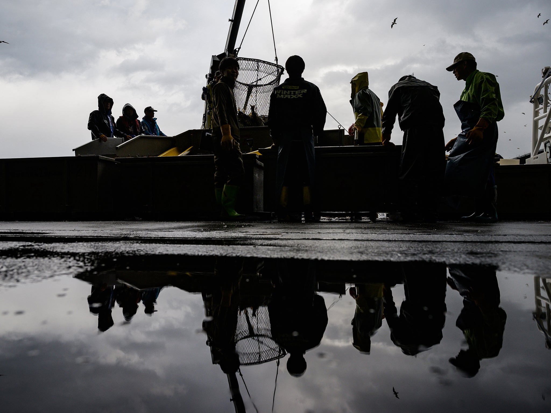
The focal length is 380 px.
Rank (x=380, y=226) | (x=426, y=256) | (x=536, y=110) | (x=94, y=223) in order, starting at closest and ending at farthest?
(x=426, y=256) → (x=380, y=226) → (x=94, y=223) → (x=536, y=110)

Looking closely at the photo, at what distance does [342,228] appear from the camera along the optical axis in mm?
2463

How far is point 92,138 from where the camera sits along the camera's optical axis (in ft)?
23.8

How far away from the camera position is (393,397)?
24cm

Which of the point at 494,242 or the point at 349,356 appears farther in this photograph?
the point at 494,242

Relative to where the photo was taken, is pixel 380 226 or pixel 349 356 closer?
pixel 349 356

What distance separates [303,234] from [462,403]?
1.57m

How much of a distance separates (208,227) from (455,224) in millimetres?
1970

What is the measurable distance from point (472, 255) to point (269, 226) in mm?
1876

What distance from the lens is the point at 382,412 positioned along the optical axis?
23 cm

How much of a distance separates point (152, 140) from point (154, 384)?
26.4 feet

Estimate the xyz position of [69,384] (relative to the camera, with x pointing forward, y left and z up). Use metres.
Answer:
(0.26, 0.14, -0.12)

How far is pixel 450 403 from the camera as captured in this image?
0.23 metres

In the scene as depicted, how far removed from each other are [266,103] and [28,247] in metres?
7.48

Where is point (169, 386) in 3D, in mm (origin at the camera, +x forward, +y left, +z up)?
(259, 72, -123)

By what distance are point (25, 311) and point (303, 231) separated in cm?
169

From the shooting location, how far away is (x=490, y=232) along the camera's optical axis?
1919 mm

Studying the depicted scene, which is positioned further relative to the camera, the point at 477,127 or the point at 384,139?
the point at 384,139

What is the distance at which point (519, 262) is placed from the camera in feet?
2.63

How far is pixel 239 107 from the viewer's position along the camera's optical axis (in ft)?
26.6

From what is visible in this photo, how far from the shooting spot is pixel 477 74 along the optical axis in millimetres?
3691

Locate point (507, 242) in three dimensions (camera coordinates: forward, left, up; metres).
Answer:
(1.33, -0.81, -0.13)

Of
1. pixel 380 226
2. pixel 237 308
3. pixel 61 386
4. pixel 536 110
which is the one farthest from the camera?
pixel 536 110
